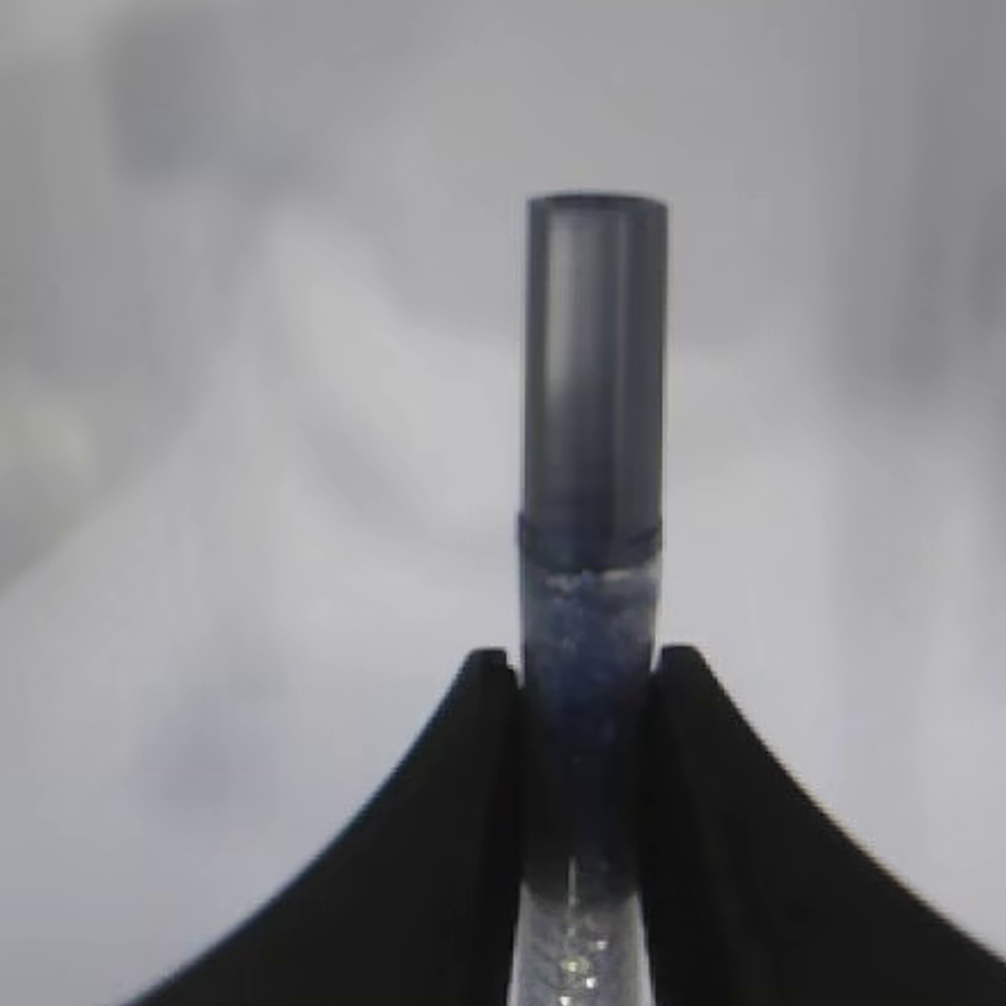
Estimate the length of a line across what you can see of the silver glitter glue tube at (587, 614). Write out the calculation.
True size ≈ 1.2 cm
Endpoints: (524, 614), (654, 616)
Apparent size = √((654 - 524)² + (616 - 614)²) = 130 px
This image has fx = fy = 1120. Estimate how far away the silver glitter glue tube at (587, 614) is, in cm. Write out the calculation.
Depth = focal length · true size / apparent size = 1120 · 1.2 / 130 = 10.3 cm
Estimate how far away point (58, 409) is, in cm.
22.9
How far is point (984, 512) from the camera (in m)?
0.20
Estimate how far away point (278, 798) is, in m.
0.24
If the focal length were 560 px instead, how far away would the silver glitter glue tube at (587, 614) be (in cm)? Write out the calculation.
Depth = focal length · true size / apparent size = 560 · 1.2 / 130 = 5.2 cm
